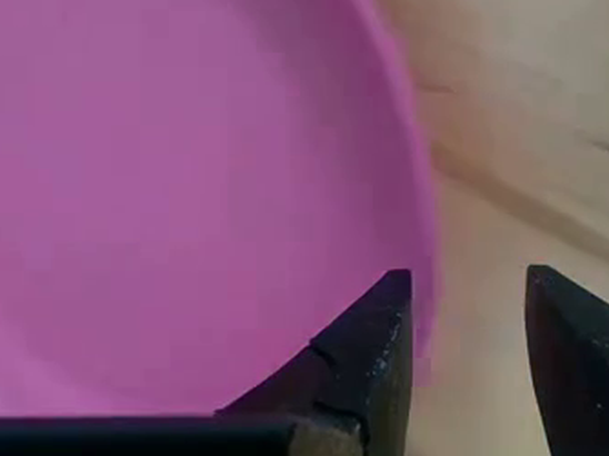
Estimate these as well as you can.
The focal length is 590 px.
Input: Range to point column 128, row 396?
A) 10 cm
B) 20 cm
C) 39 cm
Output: B
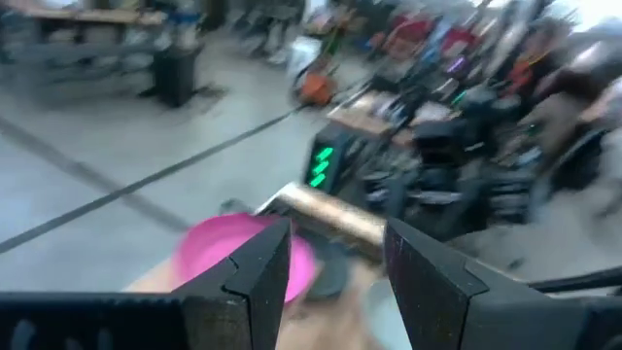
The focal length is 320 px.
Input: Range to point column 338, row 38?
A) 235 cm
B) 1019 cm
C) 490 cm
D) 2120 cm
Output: C
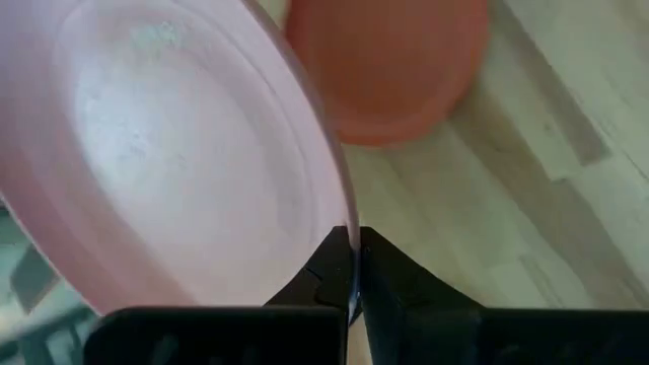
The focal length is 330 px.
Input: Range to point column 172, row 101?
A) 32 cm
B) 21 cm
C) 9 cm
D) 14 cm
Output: D
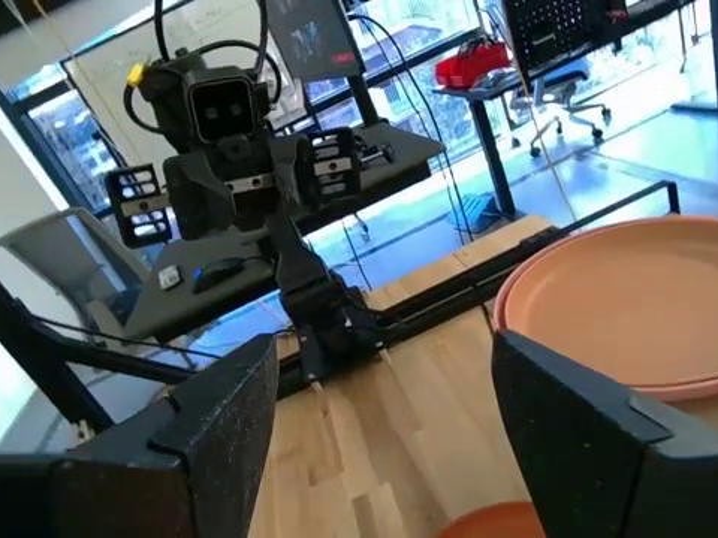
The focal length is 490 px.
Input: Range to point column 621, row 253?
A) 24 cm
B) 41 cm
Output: B
